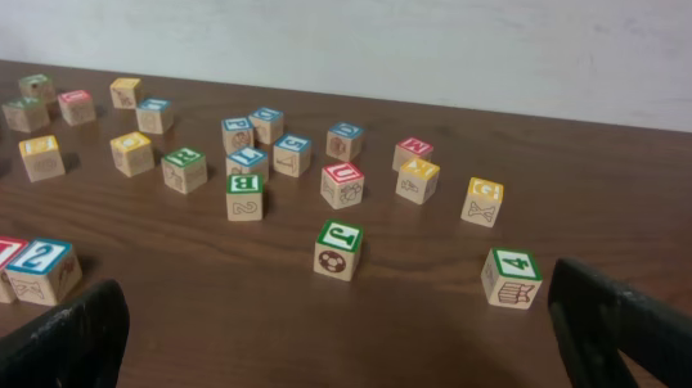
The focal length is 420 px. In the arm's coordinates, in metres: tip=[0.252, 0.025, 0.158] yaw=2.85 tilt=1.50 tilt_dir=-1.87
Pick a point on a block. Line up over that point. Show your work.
Block: pixel (511, 276)
Going straight down, the gripper lands: below the picture
Offset right in the picture ≈ 0.141 m
Offset up in the picture ≈ 0.150 m
Picture right, in the arm's axes = (cos(yaw), sin(yaw)) = (cos(2.85), sin(2.85)) = (-0.958, 0.287)
Picture up, in the arm's axes = (-sin(yaw), cos(yaw)) = (-0.287, -0.958)
Move = offset right · picture right + offset up · picture up = 0.141 · (-0.958, 0.287) + 0.150 · (-0.287, -0.958) = (-0.178, -0.103) m
New position = tip + move = (0.252, 0.025) + (-0.178, -0.103) = (0.074, -0.078) m
Length of the move = √((-0.178)² + (-0.103)²) = 0.206 m
Lined up to begin with (within 0.02 m)? 0.206 ≥ 0.02, so no
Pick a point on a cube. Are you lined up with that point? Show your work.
Cube: pixel (338, 242)
Going straight down, the gripper lands: below the picture
Offset right in the picture ≈ 0.020 m
Offset up in the picture ≈ 0.176 m
Picture right, in the arm's axes = (cos(yaw), sin(yaw)) = (cos(2.85), sin(2.85)) = (-0.958, 0.287)
Picture up, in the arm's axes = (-sin(yaw), cos(yaw)) = (-0.287, -0.958)
Move = offset right · picture right + offset up · picture up = 0.020 · (-0.958, 0.287) + 0.176 · (-0.287, -0.958) = (-0.070, -0.163) m
New position = tip + move = (0.252, 0.025) + (-0.070, -0.163) = (0.182, -0.138) m
Length of the move = √((-0.070)² + (-0.163)²) = 0.177 m
Lined up (within 0.02 m)? 0.177 ≥ 0.02, so no
